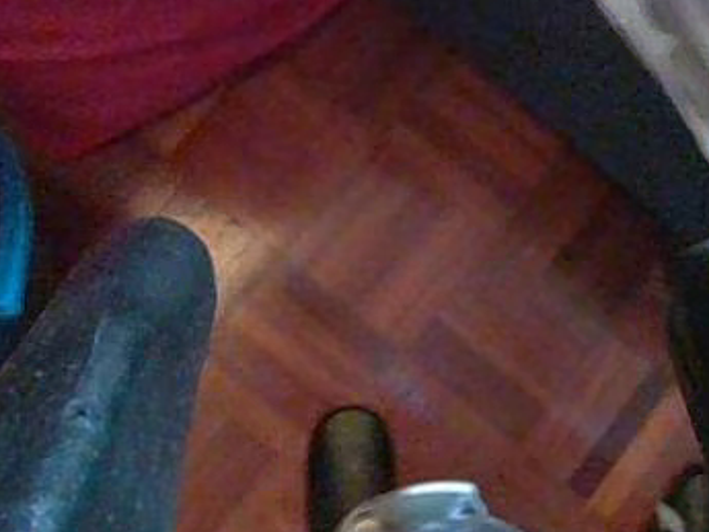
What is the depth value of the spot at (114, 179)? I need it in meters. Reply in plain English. In camera coordinates, the spot at (114, 179) has a depth of 0.676 m.
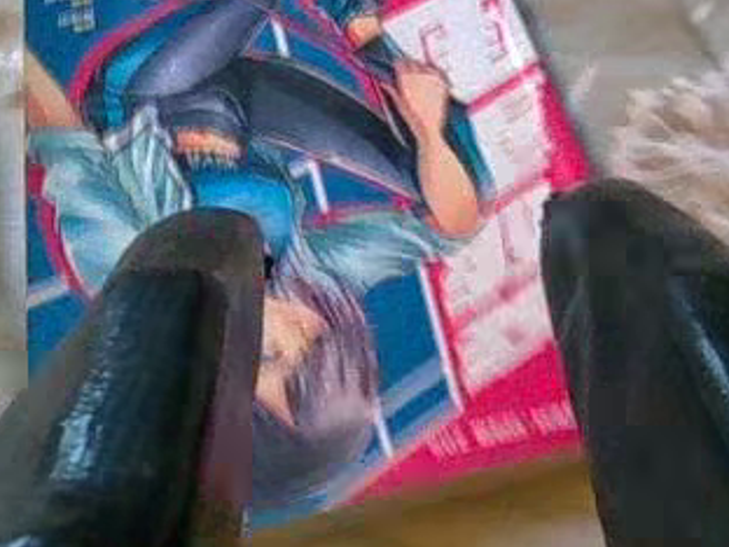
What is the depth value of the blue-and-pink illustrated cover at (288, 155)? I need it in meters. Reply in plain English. In camera coordinates, the blue-and-pink illustrated cover at (288, 155) has a depth of 0.257 m.
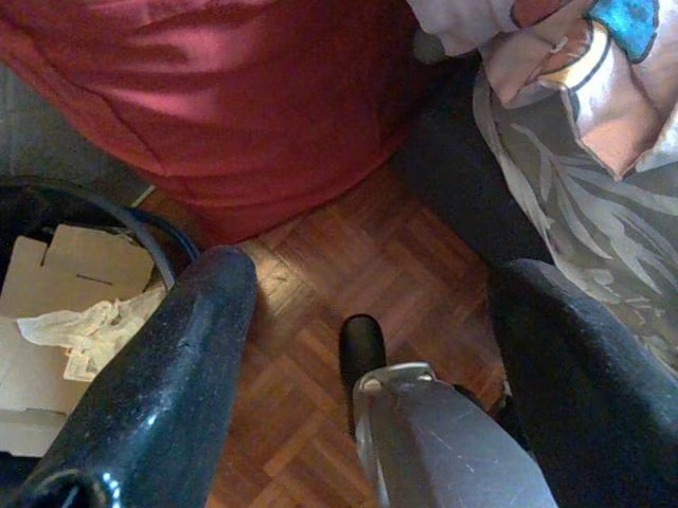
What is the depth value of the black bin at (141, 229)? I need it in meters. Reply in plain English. In camera coordinates, the black bin at (141, 229) has a depth of 0.395 m.
